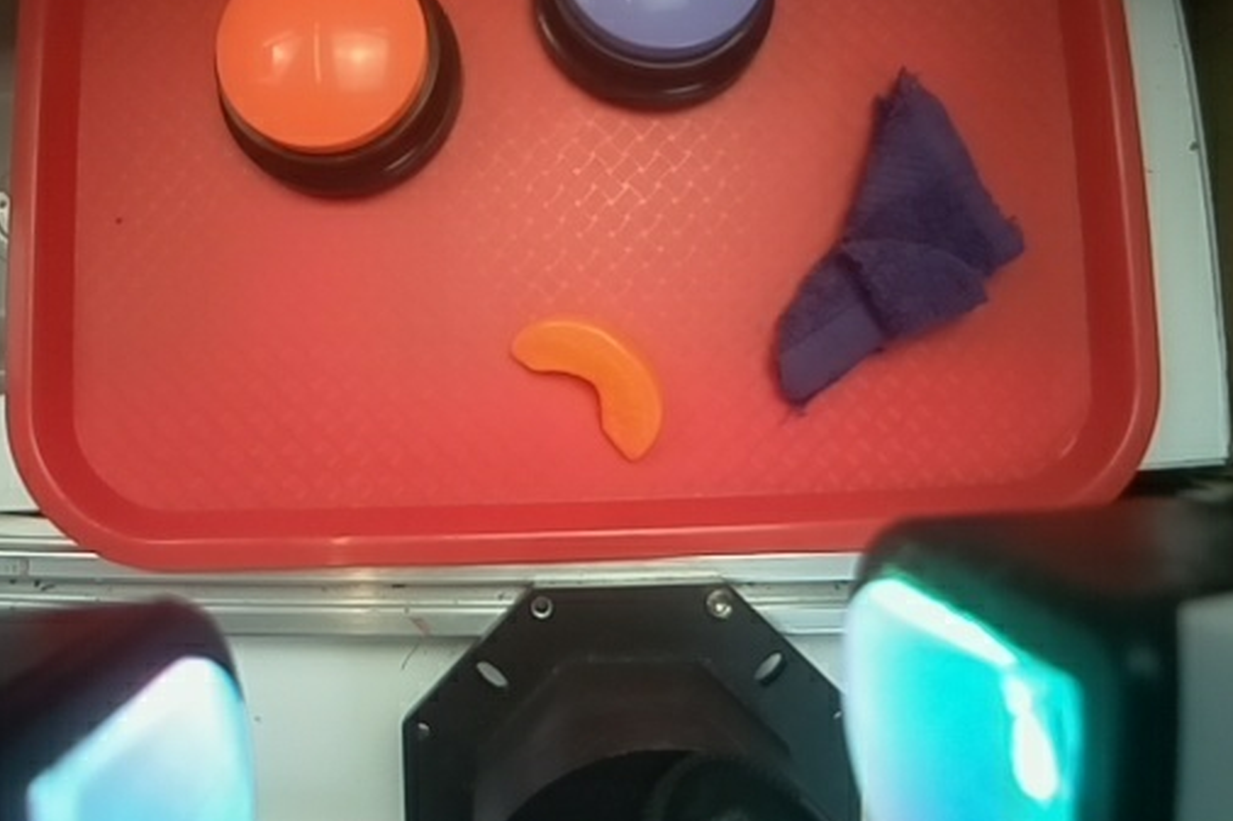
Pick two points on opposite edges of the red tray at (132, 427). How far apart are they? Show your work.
True span ~ 40.6 cm
Edges: (15, 168), (1139, 168)
Span in the image = 1139 - 15 = 1124 px
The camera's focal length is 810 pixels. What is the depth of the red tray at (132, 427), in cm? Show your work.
Depth = focal length * true span / span in the image = 810 * 40.6 / 1124 = 29.3 cm
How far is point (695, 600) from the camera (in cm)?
27.2
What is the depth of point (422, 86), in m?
0.264
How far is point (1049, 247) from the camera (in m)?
0.291
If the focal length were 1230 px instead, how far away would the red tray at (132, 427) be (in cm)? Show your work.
Depth = focal length * true span / span in the image = 1230 * 40.6 / 1124 = 44.4 cm
